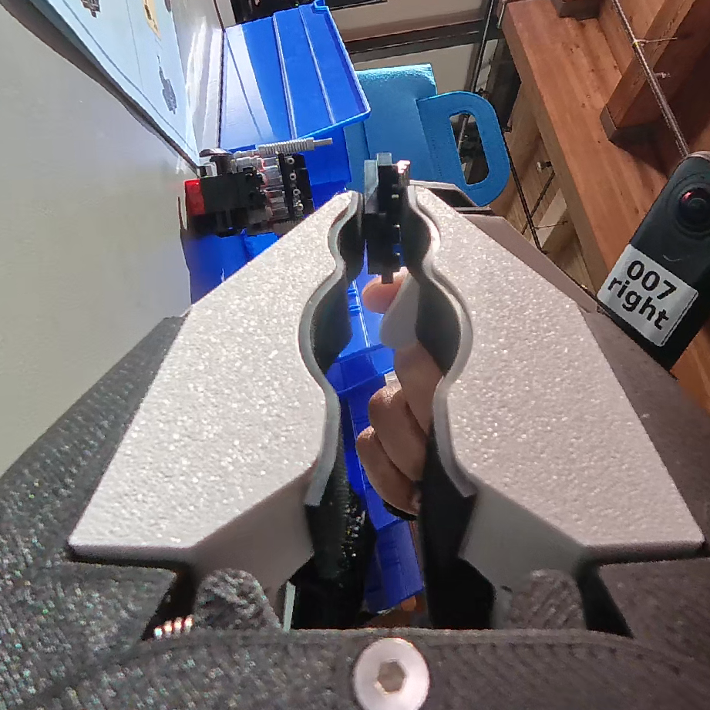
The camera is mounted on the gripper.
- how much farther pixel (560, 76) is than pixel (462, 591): 167.2 inches
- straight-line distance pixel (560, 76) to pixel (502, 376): 202.6 inches
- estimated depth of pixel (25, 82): 5.0 inches
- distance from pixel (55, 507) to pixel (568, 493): 2.2 inches
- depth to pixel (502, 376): 3.3 inches
